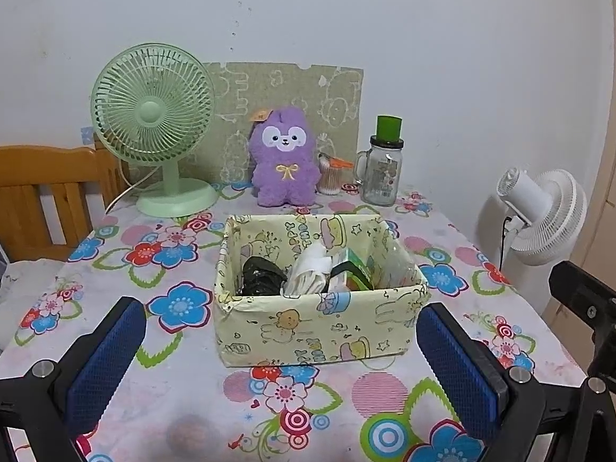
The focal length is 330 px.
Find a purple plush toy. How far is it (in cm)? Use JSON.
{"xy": [286, 174], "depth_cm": 63.9}
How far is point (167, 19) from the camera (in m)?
0.61
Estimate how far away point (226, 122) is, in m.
0.72
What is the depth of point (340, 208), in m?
0.66
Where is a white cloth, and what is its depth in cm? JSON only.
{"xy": [26, 280], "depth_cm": 49.7}
